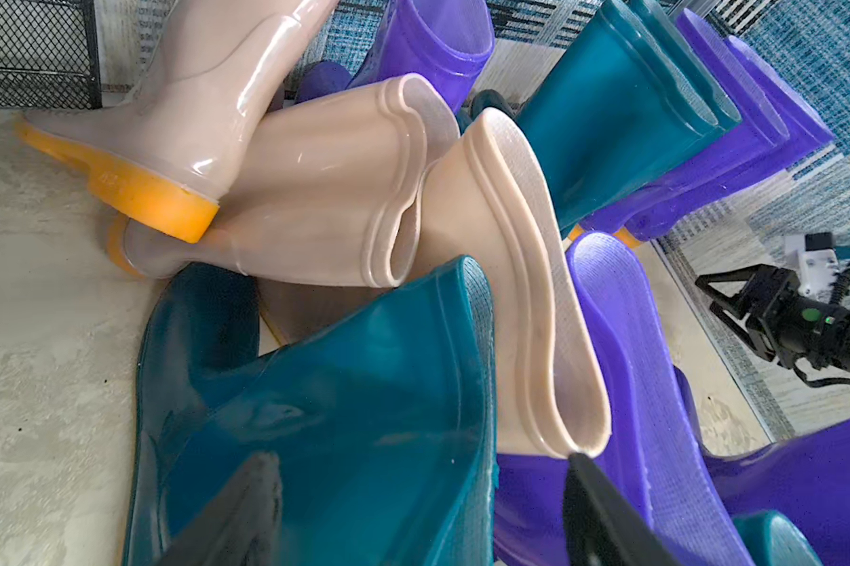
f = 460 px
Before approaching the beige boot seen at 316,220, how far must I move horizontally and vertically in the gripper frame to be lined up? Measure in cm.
6.4 left / 3.7 down
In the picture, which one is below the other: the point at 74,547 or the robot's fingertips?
The point at 74,547
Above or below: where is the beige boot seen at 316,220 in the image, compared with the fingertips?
Above
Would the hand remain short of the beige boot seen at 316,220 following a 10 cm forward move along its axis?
Yep
